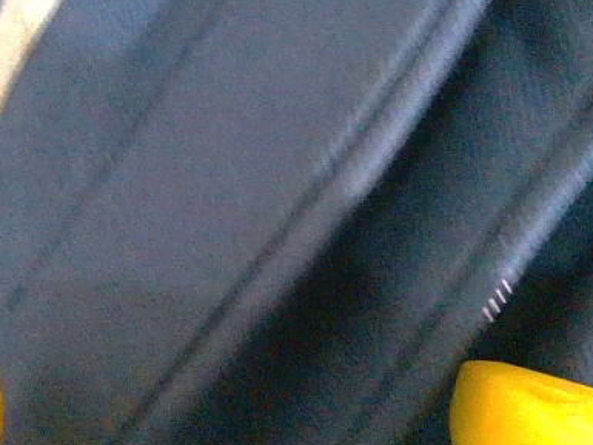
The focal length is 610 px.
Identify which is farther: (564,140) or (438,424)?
(438,424)

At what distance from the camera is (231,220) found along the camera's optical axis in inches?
3.32

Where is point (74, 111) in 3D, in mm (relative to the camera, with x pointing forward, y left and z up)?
(99, 38, 19)

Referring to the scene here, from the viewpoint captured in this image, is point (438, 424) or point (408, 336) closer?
point (408, 336)

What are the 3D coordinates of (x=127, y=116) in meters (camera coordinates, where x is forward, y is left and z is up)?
(0.095, 0.027, 0.017)

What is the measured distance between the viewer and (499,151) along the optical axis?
0.282 ft

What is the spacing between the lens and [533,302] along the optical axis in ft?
0.342

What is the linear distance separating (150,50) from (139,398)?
2.13 inches

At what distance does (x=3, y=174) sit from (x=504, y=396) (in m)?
0.088

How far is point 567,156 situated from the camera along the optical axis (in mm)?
82

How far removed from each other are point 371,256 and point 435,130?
0.068ft

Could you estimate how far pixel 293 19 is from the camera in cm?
8.6

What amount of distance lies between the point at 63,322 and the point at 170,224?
0.024 meters

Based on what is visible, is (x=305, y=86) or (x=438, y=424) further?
(x=438, y=424)

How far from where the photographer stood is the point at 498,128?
0.285ft

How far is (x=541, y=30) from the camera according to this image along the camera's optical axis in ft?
0.288

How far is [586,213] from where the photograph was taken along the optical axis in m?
0.104

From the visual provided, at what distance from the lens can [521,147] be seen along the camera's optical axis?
85 mm

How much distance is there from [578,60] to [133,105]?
0.064 meters

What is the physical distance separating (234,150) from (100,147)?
0.083 feet

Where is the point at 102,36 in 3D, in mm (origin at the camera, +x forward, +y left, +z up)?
(98, 33, 32)
